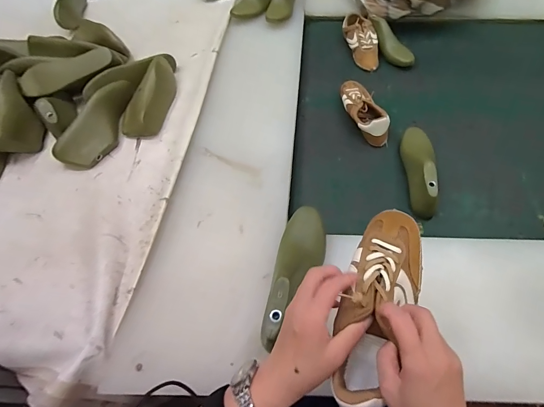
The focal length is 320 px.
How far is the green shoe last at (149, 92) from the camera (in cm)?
77.3
